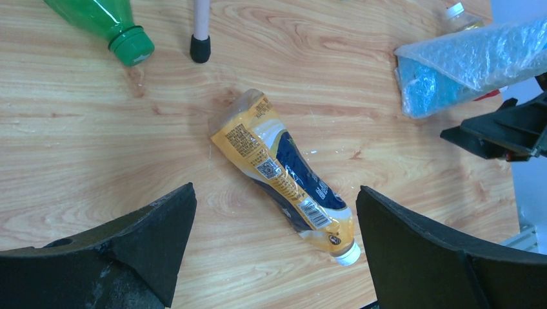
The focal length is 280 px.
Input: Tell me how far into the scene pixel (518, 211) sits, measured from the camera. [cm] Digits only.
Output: 69.7
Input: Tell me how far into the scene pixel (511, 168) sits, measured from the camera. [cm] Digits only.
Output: 64.9
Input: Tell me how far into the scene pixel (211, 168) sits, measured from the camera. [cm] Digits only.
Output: 28.2
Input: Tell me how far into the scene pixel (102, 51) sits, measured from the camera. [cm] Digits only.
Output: 24.1
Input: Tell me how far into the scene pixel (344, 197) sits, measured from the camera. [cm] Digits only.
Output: 37.0
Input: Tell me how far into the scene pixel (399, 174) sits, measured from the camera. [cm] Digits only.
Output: 43.2
